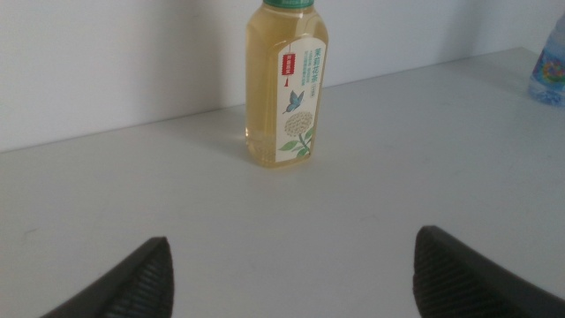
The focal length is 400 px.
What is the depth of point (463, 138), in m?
0.444
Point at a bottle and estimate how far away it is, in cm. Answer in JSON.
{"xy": [287, 32], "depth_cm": 30.6}
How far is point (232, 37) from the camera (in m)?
0.419
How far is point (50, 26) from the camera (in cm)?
33.8
